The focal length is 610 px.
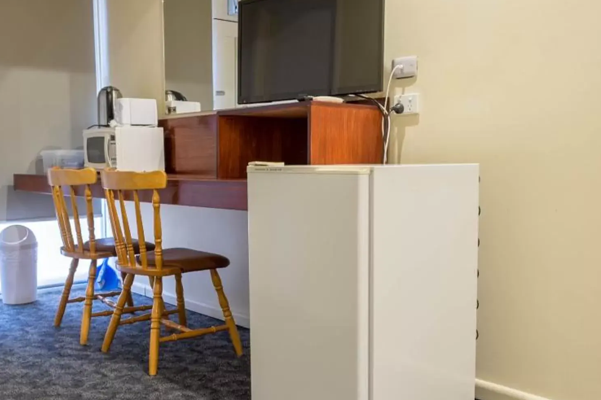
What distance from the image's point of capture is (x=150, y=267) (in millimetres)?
2385

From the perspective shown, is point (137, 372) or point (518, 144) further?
point (137, 372)

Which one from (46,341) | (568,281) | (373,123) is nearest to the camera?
(568,281)

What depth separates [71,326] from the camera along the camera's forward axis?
3025 mm

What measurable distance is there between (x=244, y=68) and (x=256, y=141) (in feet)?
1.10

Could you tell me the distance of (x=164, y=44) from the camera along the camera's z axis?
3.38 meters

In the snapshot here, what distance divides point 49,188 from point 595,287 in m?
2.68

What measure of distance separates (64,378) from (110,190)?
739 mm

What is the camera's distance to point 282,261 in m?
1.75

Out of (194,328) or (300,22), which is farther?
(194,328)

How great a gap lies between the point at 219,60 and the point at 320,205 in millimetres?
1636

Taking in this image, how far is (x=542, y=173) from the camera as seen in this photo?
186cm

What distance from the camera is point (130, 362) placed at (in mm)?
2446

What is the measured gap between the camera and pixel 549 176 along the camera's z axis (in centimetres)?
185

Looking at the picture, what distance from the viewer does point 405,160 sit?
2.23 meters

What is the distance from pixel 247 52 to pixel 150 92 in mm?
1091

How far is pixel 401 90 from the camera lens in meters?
2.22

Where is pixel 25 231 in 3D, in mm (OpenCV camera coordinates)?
(-1626, 187, 3587)

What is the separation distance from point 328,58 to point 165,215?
164cm

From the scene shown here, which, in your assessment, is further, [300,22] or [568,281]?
[300,22]

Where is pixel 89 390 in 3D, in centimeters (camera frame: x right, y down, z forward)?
(-75, 68, 214)

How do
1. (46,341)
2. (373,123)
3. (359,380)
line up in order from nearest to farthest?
(359,380) < (373,123) < (46,341)

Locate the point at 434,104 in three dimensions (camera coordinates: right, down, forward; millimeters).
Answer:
(461, -328, 2125)
